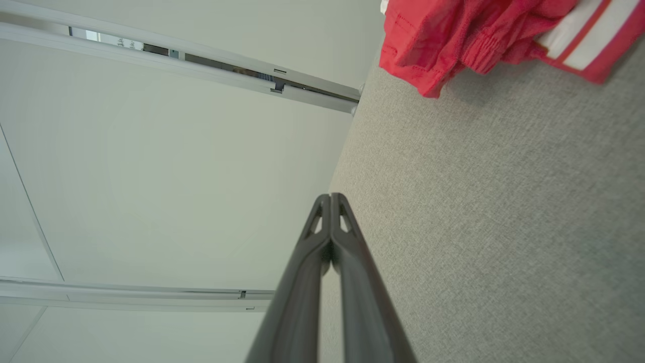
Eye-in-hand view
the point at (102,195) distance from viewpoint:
83.7cm.
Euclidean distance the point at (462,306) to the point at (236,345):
112.4cm.
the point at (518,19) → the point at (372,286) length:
16.0cm.
